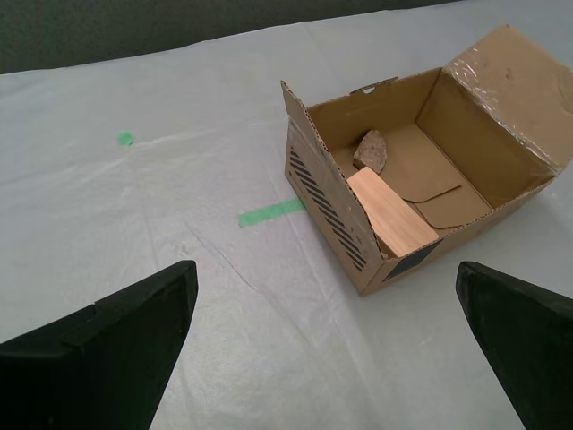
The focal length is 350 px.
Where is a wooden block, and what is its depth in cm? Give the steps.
Pixel: (371, 152)
Edge pixels: (358, 147), (386, 154)
Size in pixels = √((386 - 358)² + (154 - 147)²) = 29 px
Actual size ≈ 4.0 cm
Distance from the camera = focal length × actual size / size in pixels = 350 × 4.0 / 29 = 48.3 cm
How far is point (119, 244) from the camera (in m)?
0.401
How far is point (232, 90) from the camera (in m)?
0.549
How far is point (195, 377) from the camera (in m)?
0.349
